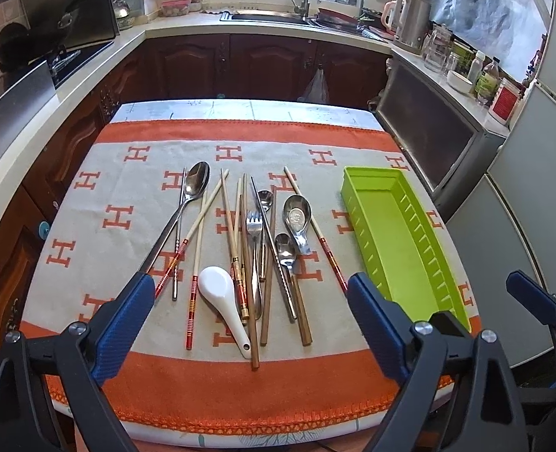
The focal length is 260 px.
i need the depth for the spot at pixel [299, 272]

13.1 inches

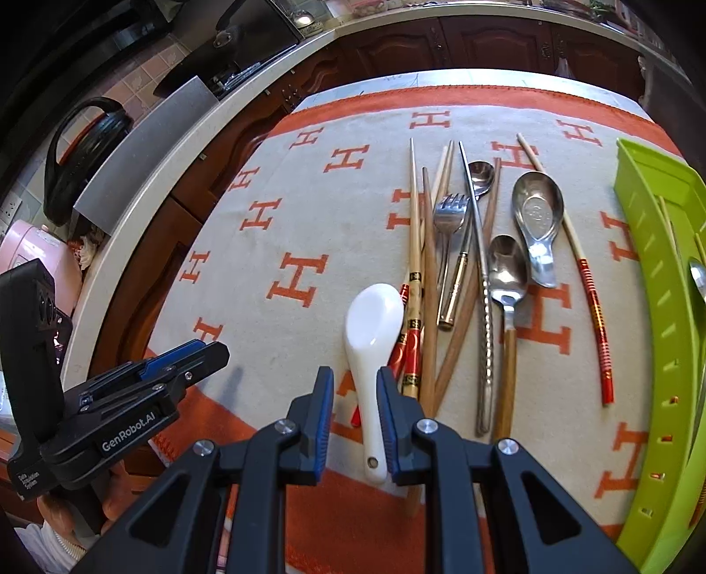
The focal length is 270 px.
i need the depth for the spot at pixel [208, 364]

6.1 inches

